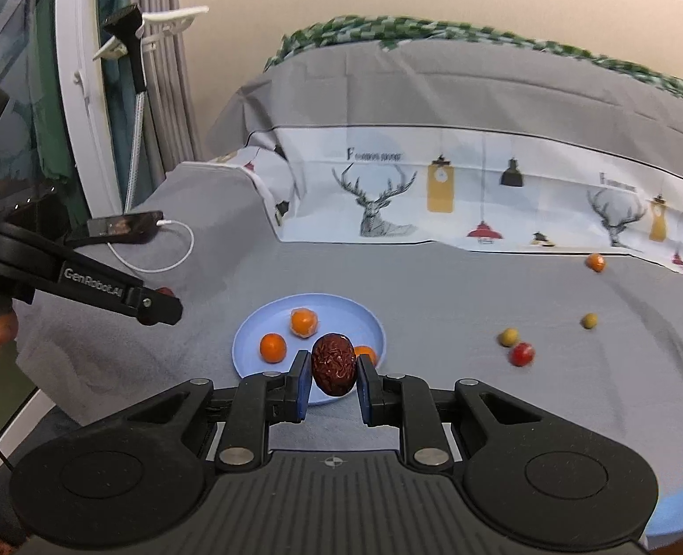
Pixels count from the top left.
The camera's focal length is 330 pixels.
Relative to the spot at (498, 409), the spot at (411, 41) is further back by 0.541 m.
The estimated depth of the spot at (536, 396) from the camera is 0.334 m.
The spot at (471, 208) sits deeper in the scene than the spot at (200, 339), by 0.273 m.
Between the spot at (114, 66) and the spot at (402, 298), the one closer to the camera is the spot at (402, 298).
The spot at (200, 339) and the spot at (498, 409) sit about 0.422 m from each other.
